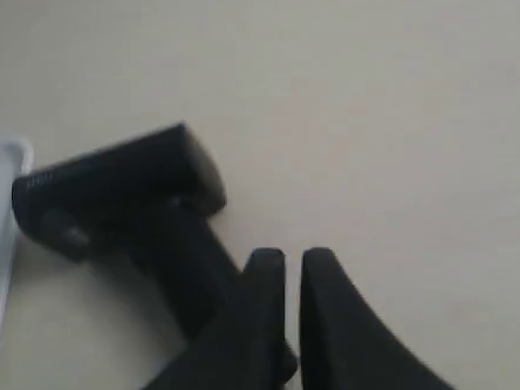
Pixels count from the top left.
<question>Is the scanner at pixel column 116, row 189 still farther away than 7 cm along the line the tool tip is pointing?</question>
<answer>yes</answer>
<question>The scanner at pixel column 116, row 189 left of the gripper?</question>
<answer>yes</answer>
